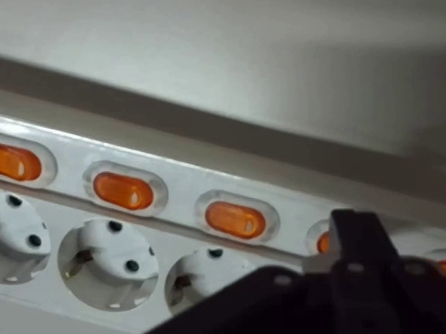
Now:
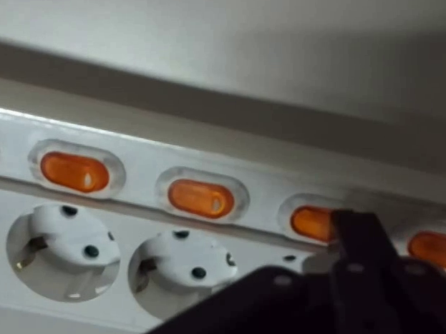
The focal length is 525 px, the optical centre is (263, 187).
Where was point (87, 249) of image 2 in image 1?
[128, 264]
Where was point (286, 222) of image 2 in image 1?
[313, 245]
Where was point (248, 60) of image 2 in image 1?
[284, 96]
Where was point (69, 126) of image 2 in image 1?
[121, 150]
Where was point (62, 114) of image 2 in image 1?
[115, 139]
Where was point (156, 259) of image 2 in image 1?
[191, 276]
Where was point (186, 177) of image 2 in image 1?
[222, 200]
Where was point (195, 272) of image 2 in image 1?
hidden
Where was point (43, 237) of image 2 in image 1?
[90, 250]
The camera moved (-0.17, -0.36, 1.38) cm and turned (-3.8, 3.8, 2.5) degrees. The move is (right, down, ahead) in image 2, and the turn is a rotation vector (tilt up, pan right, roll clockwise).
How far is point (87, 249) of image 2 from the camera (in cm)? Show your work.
Same point in image 1: (128, 264)
Lens distortion: small
Corrected for the turn = (128, 264) rotated by (3.8, -3.8, -2.5) degrees = (94, 236)
Shift in y = 236 - 249 = -13 px
Pixels from centre = 236 - 187 = 49 px
Depth = (focal length * move down - pixels from centre * move ahead) / shift = (525 * (-0.36) - 49 * 1.38) / (-13) = (-189 - 67.62) / (-13) = -256.62 / (-13) = 19.7 cm
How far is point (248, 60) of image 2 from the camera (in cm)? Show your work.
Same point in image 1: (284, 96)
Lens distortion: small
Corrected for the turn = (284, 96) rotated by (3.8, -3.8, -2.5) degrees = (244, 60)
Shift in x = 244 - 248 = -4 px, too small to triangulate
Depth ~ 18.9 cm
